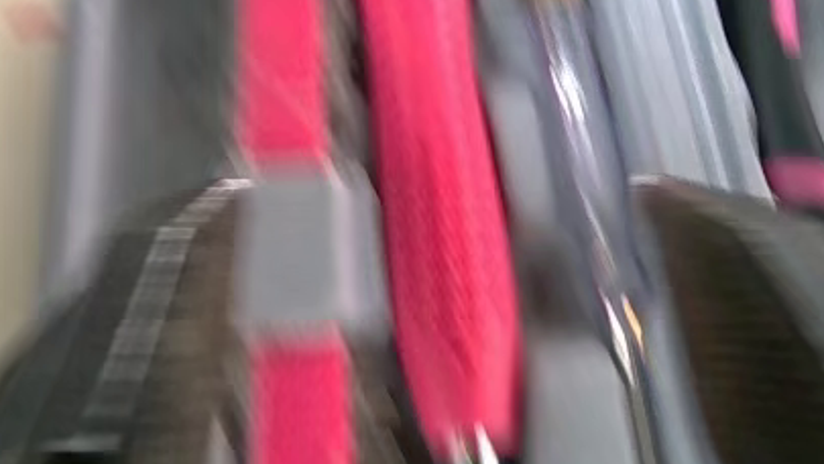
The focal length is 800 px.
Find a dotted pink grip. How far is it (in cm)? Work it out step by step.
Location: (442, 212)
Edge pixels: (381, 199), (497, 185)
Span in the image = √((497 − 381)² + (199 − 185)²) = 117 px
True span ≈ 2.1 cm
Distance from the camera = focal length × true span / span in the image = 800 × 2.1 / 117 = 14.4 cm
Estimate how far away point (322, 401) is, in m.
0.126
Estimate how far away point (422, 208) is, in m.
0.140
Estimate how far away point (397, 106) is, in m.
0.147
